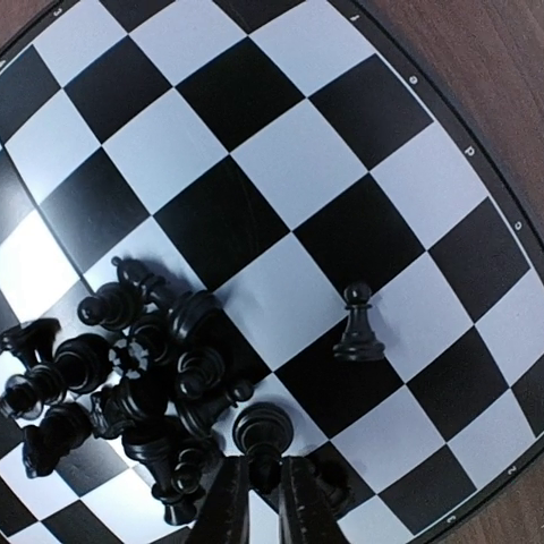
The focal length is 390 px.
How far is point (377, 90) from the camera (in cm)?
11.6
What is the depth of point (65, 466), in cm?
12.4
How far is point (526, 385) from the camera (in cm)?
11.7
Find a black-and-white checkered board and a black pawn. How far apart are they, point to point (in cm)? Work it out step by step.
Black-and-white checkered board: at (244, 146), depth ≈ 11.8 cm
Black pawn: at (359, 346), depth ≈ 10.5 cm
Gap across the image ≈ 6.9 cm
Depth gap = 11.8 - 10.5 = 1.3 cm
Total distance = sqrt(gap across the image^2 + depth gap^2) = sqrt(6.9^2 + 1.3^2) = 7.0 cm
